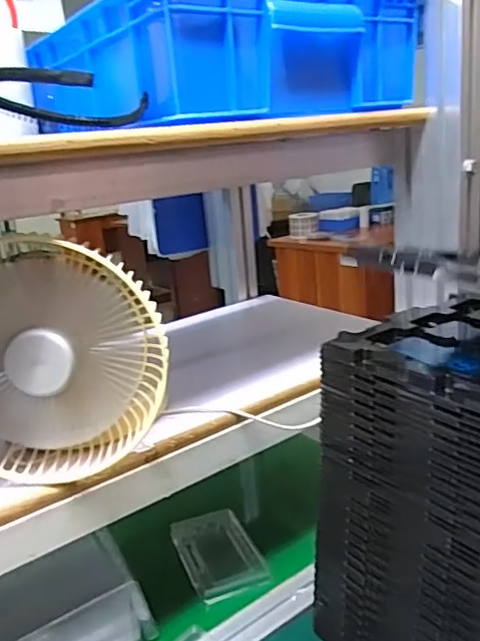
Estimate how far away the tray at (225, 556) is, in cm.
68.2
